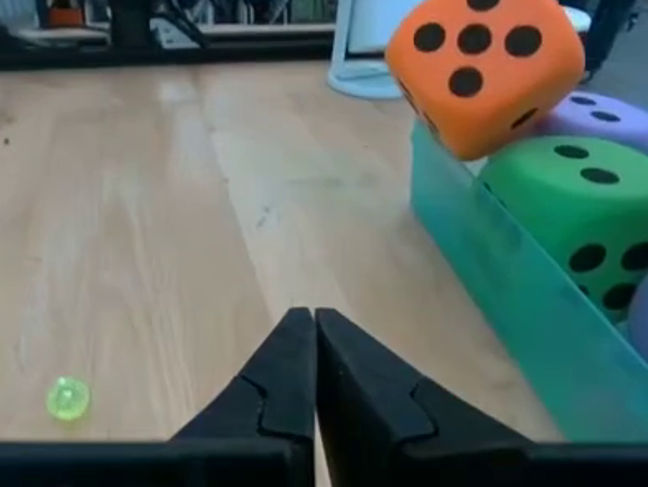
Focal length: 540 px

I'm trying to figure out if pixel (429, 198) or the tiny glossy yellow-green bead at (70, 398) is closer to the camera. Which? Measured from the camera, the closer of pixel (429, 198) and the tiny glossy yellow-green bead at (70, 398) is the tiny glossy yellow-green bead at (70, 398).
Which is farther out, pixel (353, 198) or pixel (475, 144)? Comparing pixel (475, 144) and pixel (353, 198), the more distant object is pixel (353, 198).
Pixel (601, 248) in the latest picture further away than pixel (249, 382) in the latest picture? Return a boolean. true
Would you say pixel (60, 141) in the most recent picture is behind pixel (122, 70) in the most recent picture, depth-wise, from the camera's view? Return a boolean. false
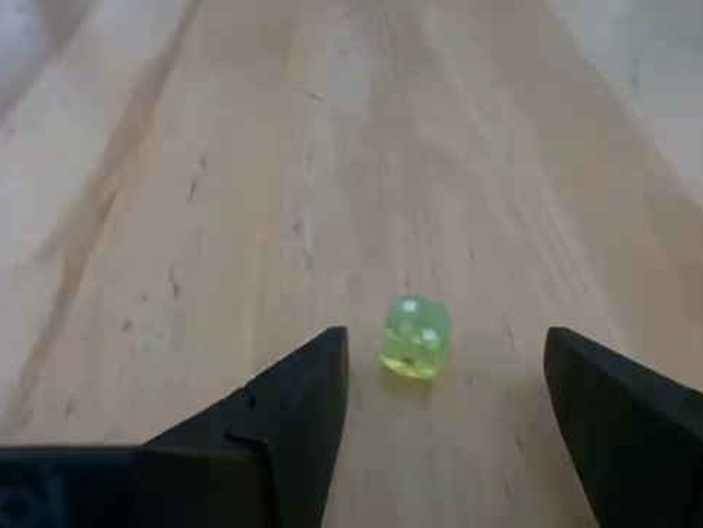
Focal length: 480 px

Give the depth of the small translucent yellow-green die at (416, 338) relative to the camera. Looking through the camera, the small translucent yellow-green die at (416, 338) is about 4 in away.
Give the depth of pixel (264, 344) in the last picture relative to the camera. The depth at pixel (264, 344) in the last picture is 5 in.
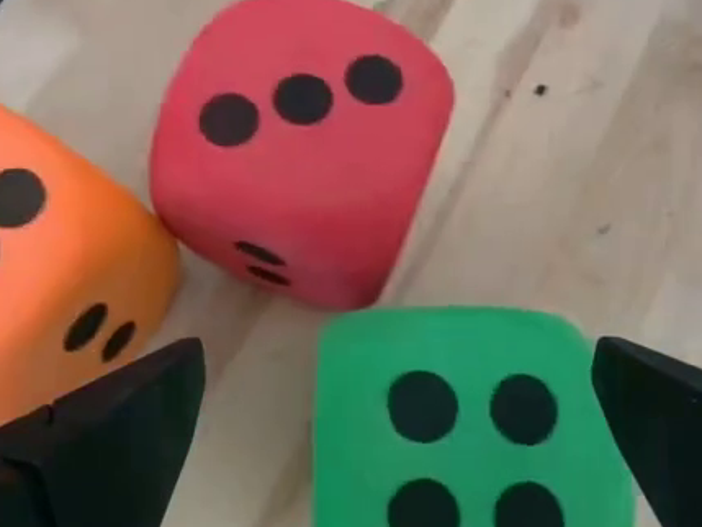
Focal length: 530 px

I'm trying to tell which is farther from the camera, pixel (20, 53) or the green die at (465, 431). Of pixel (20, 53) and the green die at (465, 431), the one sitting further away is pixel (20, 53).
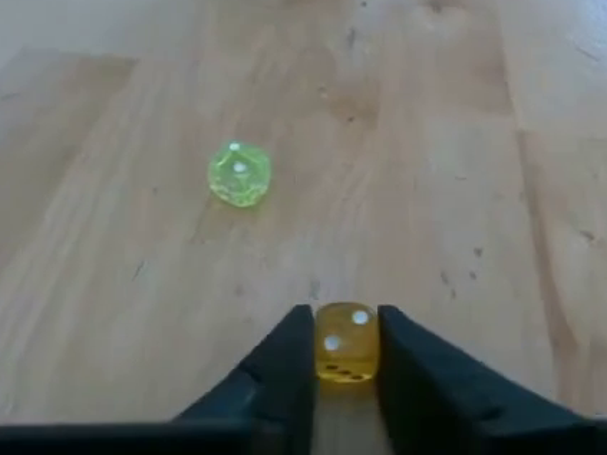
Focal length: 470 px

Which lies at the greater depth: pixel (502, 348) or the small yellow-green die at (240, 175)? Of pixel (502, 348) and the small yellow-green die at (240, 175), the more distant from the viewpoint is the small yellow-green die at (240, 175).
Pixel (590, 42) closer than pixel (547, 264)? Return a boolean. false
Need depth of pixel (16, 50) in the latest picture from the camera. From the lens, pixel (16, 50) in the latest picture is about 5 in away.
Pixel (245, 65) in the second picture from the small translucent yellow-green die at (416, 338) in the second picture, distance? The estimated distance from the small translucent yellow-green die at (416, 338) in the second picture to pixel (245, 65) in the second picture is 6 in.
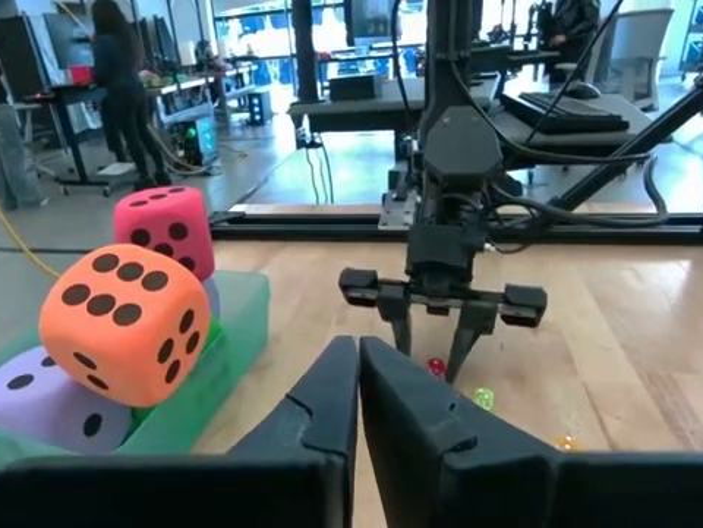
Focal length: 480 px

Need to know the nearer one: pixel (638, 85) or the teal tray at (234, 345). In the comparison between pixel (638, 85) and the teal tray at (234, 345), the closer to the camera is the teal tray at (234, 345).
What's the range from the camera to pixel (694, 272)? The range from the camera to pixel (694, 272) is 24 in.
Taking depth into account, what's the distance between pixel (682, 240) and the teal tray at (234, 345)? As the crow flies, pixel (682, 240) to the teal tray at (234, 345) is 24 in.
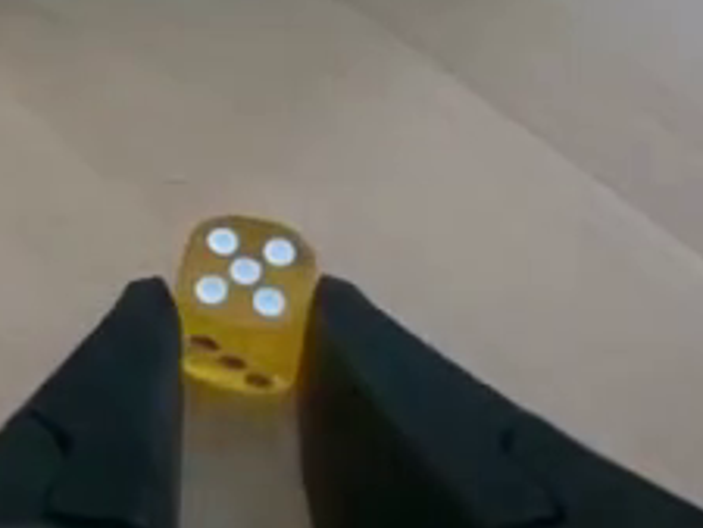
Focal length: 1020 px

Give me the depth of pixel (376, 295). The estimated depth of pixel (376, 295) from the camera is 5 in.
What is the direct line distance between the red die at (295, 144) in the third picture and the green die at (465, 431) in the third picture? The actual distance between the red die at (295, 144) in the third picture and the green die at (465, 431) in the third picture is close to 3 in.
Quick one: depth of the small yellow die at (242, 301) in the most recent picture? Judging by eye, the small yellow die at (242, 301) in the most recent picture is 4 in from the camera.
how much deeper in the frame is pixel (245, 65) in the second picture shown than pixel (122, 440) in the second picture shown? The range offset of pixel (245, 65) in the second picture shown beyond pixel (122, 440) in the second picture shown is 4 in.
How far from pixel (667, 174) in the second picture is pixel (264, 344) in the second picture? distance from pixel (264, 344) in the second picture to pixel (667, 174) in the second picture is roughly 6 in
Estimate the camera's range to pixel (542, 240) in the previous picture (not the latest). The range from the camera to pixel (542, 240) in the previous picture (not the latest) is 28 in.
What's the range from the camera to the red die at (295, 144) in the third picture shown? The z-distance from the camera to the red die at (295, 144) in the third picture shown is 5 in.
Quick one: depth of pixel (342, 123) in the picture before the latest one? Pixel (342, 123) in the picture before the latest one appears at a camera distance of 43 in.
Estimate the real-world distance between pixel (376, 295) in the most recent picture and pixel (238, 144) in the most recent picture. Pixel (376, 295) in the most recent picture and pixel (238, 144) in the most recent picture are 1 in apart.
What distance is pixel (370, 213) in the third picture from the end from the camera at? The distance from the camera to pixel (370, 213) in the third picture from the end is 4 in.
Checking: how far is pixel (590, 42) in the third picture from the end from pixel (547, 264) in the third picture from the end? Pixel (590, 42) in the third picture from the end and pixel (547, 264) in the third picture from the end sit about 3 in from each other.
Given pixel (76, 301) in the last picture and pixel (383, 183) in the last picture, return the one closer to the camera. Between pixel (76, 301) in the last picture and pixel (383, 183) in the last picture, the one more in the foreground is pixel (76, 301) in the last picture.
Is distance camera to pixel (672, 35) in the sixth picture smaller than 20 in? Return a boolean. true
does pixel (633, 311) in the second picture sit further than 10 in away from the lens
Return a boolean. false
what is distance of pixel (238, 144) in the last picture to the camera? Pixel (238, 144) in the last picture is at a depth of 5 in.
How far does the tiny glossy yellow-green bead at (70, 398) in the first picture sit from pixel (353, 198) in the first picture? Measured in 3D, the distance from pixel (353, 198) in the first picture to the tiny glossy yellow-green bead at (70, 398) in the first picture is 10 in.
